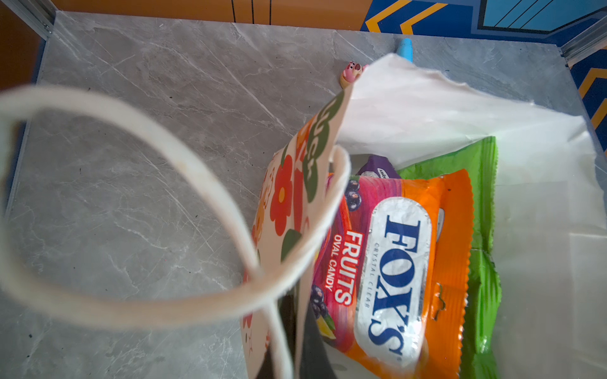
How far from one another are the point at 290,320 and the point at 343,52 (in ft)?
1.598

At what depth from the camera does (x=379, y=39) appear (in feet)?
1.528

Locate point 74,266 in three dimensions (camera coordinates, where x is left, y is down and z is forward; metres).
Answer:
(0.308, 0.105, 0.294)

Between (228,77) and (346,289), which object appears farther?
(228,77)

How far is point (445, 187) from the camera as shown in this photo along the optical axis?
0.141m

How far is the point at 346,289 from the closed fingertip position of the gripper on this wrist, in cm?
5.3

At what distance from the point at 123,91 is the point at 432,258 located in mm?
484

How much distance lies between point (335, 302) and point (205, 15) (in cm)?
53.1

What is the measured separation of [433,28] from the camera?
493mm

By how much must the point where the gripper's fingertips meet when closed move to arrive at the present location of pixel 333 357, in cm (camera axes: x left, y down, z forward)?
(-2.3, 4.5, 3.3)

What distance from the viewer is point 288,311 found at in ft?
0.266

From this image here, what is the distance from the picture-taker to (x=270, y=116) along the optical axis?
0.387 metres

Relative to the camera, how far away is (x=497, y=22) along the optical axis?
1.623ft

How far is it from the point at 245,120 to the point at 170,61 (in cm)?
17.3

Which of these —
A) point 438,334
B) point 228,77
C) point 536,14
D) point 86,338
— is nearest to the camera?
point 438,334

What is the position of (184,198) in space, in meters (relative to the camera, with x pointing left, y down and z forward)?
(0.177, 0.019, 0.334)

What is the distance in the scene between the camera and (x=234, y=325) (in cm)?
30.2

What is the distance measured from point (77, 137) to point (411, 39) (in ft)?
2.187

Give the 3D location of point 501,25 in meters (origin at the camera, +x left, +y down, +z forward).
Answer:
(-0.485, -0.355, 0.503)

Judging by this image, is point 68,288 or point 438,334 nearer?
point 438,334

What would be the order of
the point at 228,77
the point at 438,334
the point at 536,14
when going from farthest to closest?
the point at 536,14, the point at 228,77, the point at 438,334

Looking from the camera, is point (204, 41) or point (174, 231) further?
point (204, 41)

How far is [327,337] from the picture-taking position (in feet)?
0.433

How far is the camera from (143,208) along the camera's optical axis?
32.3cm

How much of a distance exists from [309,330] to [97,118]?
45.3 centimetres

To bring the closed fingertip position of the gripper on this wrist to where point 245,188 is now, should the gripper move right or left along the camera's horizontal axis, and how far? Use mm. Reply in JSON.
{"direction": "left", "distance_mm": 84}

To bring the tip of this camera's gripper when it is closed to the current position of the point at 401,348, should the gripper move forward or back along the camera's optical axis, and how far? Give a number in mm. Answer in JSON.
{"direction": "forward", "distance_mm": 33}
